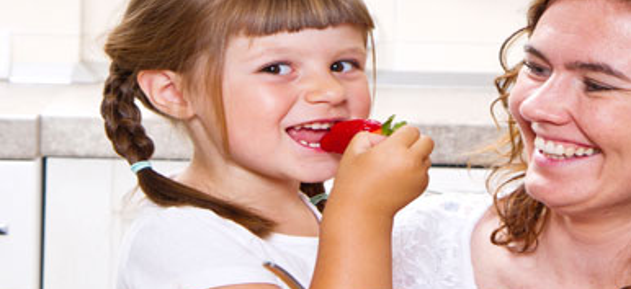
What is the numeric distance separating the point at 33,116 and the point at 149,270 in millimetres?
1112

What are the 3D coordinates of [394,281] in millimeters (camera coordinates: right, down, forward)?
(112, 193, 1842)

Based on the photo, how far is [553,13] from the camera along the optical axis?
1611 mm

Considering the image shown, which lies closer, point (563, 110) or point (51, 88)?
point (563, 110)

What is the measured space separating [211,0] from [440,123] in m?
1.08

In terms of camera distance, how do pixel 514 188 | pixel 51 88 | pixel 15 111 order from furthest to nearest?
1. pixel 51 88
2. pixel 15 111
3. pixel 514 188

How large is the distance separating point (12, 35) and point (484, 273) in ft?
5.81

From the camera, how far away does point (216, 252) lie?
146 cm

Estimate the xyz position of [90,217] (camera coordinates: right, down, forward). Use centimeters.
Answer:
(-44, 15, 261)

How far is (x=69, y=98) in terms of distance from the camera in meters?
2.86

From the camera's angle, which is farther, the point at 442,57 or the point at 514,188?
the point at 442,57

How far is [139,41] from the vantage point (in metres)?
1.73

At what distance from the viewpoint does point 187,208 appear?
156cm

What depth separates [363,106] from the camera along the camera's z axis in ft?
5.51

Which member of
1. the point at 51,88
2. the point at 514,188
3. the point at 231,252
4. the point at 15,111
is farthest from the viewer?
the point at 51,88

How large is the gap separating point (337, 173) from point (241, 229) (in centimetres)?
14

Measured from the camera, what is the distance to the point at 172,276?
57.1 inches

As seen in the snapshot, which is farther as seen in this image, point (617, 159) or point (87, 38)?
point (87, 38)

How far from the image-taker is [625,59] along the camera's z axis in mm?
1524

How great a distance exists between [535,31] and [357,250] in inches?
16.3

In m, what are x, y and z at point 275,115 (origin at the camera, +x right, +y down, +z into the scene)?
(-0.05, -0.04, 1.61)

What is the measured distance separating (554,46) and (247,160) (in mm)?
404

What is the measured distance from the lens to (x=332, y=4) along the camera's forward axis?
164cm
